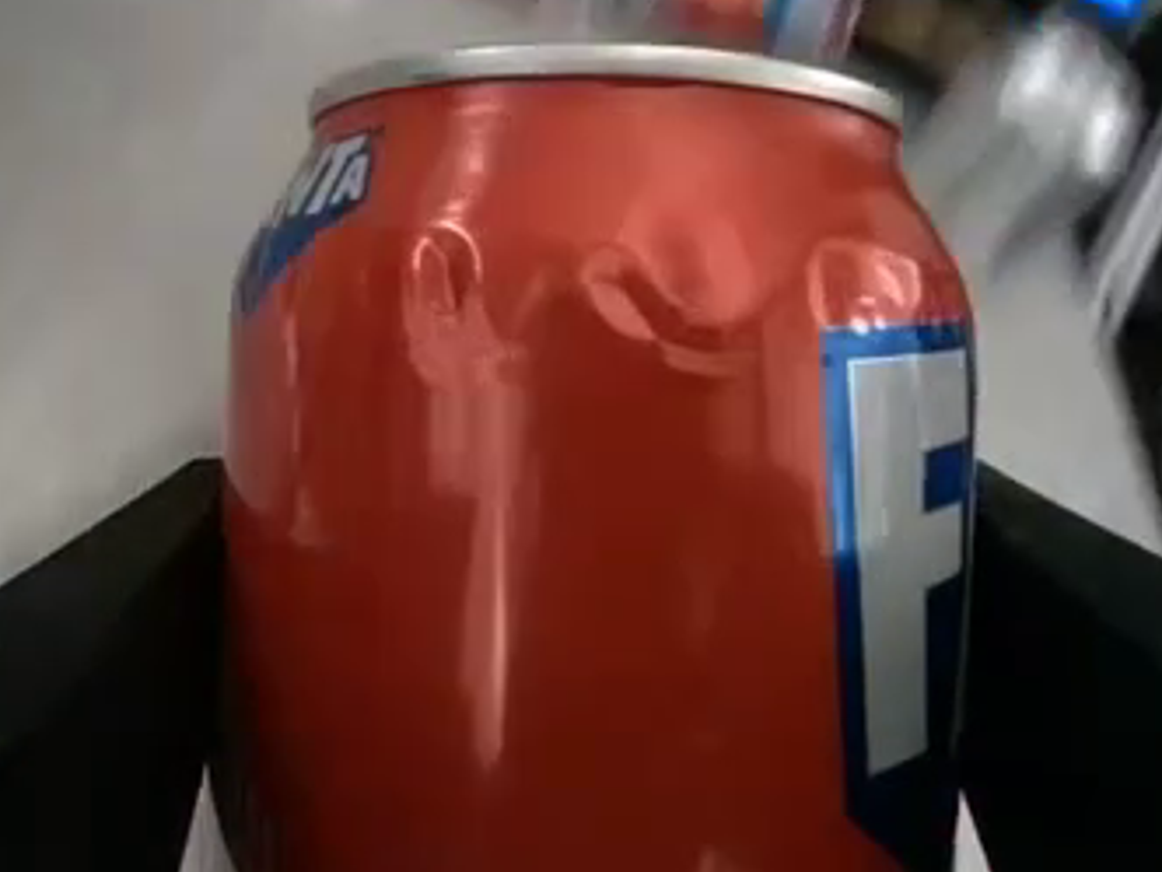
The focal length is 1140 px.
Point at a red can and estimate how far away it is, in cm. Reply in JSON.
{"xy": [586, 492], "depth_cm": 7.3}
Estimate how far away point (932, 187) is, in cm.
43.0
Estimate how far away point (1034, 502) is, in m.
0.091
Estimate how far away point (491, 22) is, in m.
0.531
